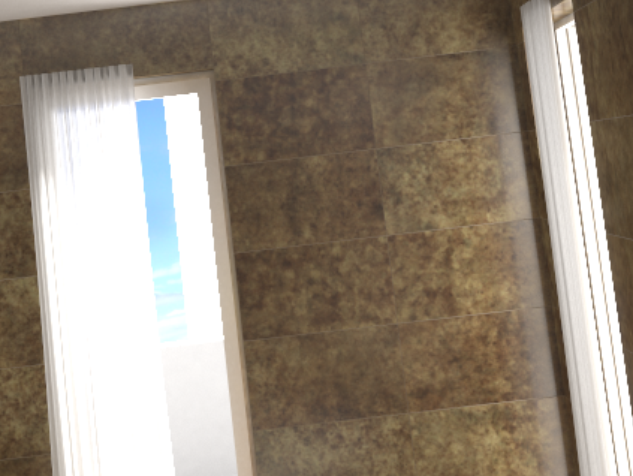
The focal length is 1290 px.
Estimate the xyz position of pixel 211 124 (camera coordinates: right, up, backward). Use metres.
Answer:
(-0.45, 0.48, -5.50)

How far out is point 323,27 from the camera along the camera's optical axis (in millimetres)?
5378

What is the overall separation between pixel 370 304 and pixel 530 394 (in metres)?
0.74

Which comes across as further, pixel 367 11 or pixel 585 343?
pixel 367 11

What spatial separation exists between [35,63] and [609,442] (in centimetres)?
270

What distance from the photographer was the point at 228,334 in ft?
18.2

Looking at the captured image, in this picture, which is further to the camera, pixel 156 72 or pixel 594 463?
pixel 156 72

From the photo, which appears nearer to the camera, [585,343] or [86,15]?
[585,343]

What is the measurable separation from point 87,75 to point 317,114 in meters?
0.98

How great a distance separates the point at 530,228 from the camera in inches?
214

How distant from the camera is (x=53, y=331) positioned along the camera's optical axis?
542cm

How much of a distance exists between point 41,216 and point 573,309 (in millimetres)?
2174

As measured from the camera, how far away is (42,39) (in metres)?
5.38

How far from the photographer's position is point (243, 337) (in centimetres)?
545

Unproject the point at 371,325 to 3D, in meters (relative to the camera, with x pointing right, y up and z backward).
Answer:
(0.22, -0.34, -5.45)

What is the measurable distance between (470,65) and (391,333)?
115cm

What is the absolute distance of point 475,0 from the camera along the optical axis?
537 cm

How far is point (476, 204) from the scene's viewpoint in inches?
214

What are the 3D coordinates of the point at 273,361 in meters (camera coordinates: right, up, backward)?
(-0.18, -0.49, -5.46)

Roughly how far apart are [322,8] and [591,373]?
1.85m

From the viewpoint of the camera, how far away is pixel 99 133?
212 inches
